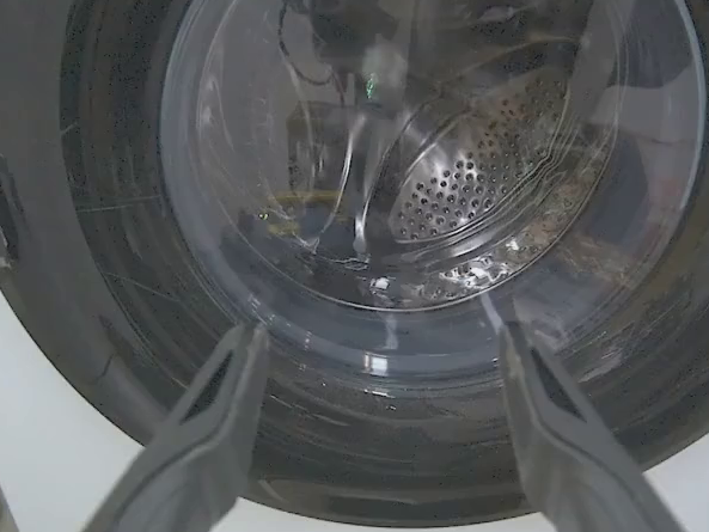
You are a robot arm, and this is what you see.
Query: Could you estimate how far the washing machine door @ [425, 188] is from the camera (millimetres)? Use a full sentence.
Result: The camera sees the washing machine door @ [425, 188] at a depth of 387 millimetres.
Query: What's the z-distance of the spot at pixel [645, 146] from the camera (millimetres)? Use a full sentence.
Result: The spot at pixel [645, 146] lies at roughly 352 millimetres from the camera.
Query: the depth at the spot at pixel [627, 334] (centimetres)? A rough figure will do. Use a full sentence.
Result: The spot at pixel [627, 334] sits 37 centimetres from the camera.
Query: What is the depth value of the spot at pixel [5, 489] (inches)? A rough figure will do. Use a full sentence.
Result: The spot at pixel [5, 489] appears at a camera distance of 17 inches.
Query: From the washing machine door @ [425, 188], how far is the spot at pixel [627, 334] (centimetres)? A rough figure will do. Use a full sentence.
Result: The 3D distance between the washing machine door @ [425, 188] and the spot at pixel [627, 334] comes to 16 centimetres.
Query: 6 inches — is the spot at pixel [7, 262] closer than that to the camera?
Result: no
